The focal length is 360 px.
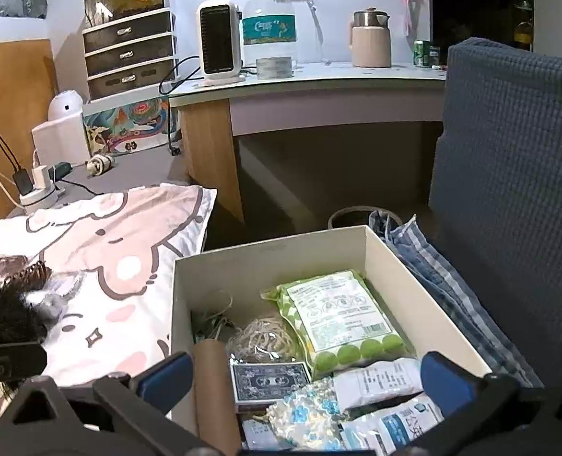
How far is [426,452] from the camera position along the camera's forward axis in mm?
49

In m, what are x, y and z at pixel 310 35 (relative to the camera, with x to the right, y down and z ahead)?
(0.110, -0.840, 1.374)

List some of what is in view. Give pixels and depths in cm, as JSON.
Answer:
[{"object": "green dotted packet", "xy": [341, 317], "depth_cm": 39.6}, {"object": "white shoe box", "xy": [187, 289], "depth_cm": 46.0}, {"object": "striped cloth", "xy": [441, 279], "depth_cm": 45.9}, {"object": "card deck", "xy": [269, 380], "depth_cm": 36.2}, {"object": "pink cartoon pillow", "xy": [111, 241], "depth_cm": 61.5}, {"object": "cardboard tube", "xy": [214, 394], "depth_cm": 34.2}]

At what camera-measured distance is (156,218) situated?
2.182 feet

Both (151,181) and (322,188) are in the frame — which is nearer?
(151,181)

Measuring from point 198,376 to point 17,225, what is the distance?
0.70m

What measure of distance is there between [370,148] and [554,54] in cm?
157.2

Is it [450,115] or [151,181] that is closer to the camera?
[450,115]

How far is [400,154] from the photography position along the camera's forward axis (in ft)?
5.64

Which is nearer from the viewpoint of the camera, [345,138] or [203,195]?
[203,195]

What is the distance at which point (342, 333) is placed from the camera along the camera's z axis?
377 mm

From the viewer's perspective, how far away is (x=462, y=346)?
0.913 ft

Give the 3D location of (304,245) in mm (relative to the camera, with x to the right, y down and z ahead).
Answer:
(32, 23, 474)

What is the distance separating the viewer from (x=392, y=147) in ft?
5.56

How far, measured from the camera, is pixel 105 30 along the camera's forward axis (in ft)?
3.39

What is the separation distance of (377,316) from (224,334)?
0.20 metres

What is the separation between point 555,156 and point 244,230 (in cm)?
84.9

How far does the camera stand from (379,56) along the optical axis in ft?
3.75
